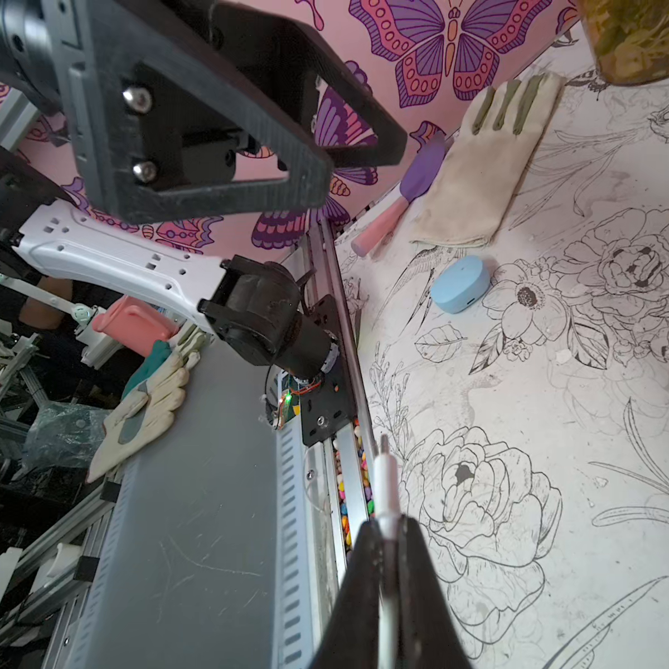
1. Horizontal centring check: should the small light-blue rounded case at (461, 284) move left or right, with the camera held still?
left
2. Is the small light-blue rounded case at (461, 284) too wide to fit in the gripper, which opens to 8.9cm?
no
